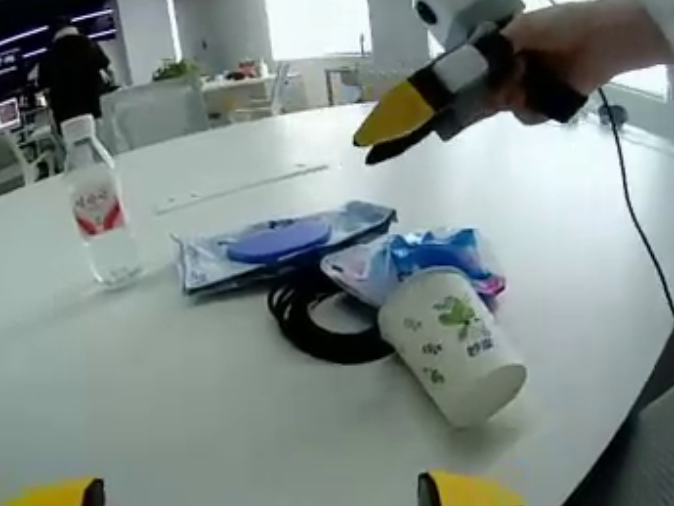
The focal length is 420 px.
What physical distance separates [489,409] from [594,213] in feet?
1.48

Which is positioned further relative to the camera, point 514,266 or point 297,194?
point 297,194

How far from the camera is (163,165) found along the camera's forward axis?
81.9 cm

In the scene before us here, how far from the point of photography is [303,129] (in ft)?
3.33

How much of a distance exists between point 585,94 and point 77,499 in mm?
361

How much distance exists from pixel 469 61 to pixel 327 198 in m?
0.34

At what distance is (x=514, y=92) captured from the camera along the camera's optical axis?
0.890 feet

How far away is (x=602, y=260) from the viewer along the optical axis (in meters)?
0.40

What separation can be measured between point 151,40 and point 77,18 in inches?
52.76

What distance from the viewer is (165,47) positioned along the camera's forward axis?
5029 mm

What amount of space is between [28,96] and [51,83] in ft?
2.93

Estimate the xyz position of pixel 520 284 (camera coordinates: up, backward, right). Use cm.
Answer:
(-2.5, -36.1, 17.4)

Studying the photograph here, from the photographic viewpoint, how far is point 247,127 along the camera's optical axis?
43.73 inches

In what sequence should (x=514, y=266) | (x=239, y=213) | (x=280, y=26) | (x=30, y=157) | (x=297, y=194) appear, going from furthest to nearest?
(x=280, y=26), (x=30, y=157), (x=297, y=194), (x=239, y=213), (x=514, y=266)

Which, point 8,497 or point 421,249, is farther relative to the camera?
point 421,249

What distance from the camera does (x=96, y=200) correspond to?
0.33 metres

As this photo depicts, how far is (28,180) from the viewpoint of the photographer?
219.5 centimetres

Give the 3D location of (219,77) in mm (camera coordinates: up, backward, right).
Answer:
(1801, -3776, -1101)

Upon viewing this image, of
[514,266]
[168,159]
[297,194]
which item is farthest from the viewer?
[168,159]

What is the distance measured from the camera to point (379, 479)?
19.5 cm

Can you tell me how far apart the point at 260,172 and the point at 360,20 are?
3.35 m

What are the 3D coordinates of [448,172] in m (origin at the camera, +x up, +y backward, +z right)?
(0.134, -0.660, 0.187)

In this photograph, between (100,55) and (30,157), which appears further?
(30,157)
